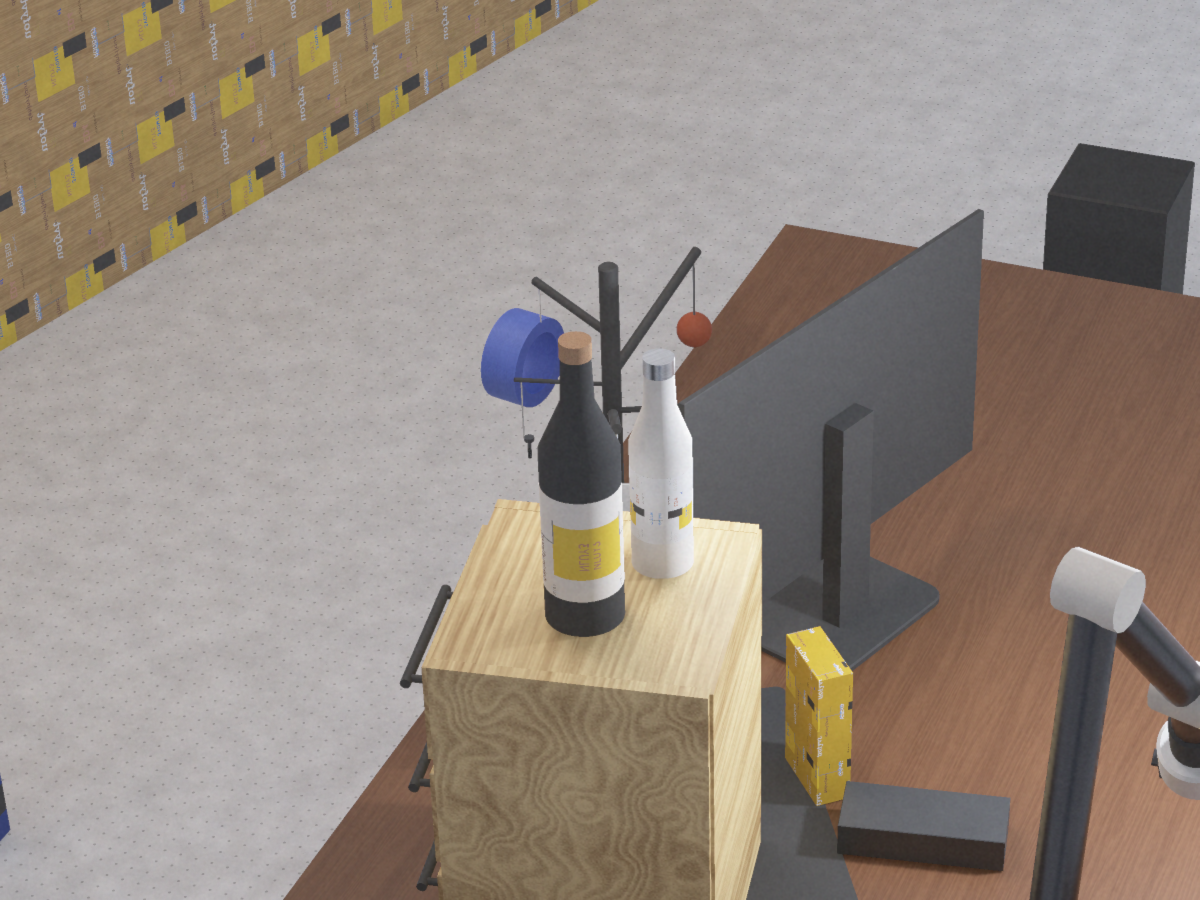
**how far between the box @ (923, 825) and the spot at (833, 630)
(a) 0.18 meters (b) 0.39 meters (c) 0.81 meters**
(b)

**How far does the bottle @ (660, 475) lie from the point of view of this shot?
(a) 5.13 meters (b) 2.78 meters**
(b)

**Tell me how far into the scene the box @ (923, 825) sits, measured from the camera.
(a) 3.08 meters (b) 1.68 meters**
(a)

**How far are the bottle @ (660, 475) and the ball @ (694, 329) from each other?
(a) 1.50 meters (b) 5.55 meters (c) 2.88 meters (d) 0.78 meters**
(d)

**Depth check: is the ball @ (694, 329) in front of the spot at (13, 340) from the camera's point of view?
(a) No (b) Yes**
(b)

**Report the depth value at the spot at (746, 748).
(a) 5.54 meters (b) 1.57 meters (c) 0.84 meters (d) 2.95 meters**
(d)

